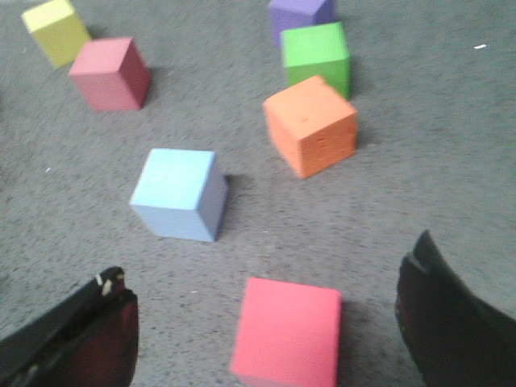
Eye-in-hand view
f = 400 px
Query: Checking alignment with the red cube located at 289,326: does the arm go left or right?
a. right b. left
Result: a.
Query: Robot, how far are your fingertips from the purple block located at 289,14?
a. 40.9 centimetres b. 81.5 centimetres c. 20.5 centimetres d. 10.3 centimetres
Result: a.
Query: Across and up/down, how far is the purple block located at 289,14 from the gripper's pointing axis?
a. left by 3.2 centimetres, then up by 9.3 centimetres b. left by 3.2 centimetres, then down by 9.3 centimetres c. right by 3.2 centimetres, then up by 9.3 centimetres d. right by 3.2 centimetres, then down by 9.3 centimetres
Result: c.
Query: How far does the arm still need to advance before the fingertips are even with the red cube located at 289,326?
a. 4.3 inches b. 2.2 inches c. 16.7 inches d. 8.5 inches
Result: a.
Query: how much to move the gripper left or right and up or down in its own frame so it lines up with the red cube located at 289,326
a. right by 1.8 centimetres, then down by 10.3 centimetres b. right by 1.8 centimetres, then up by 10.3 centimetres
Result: a.
